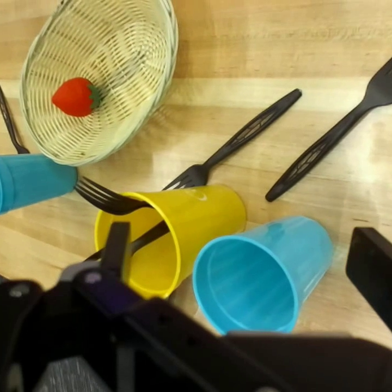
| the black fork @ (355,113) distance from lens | 12.1 in. |
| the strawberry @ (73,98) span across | 1.8 in. |
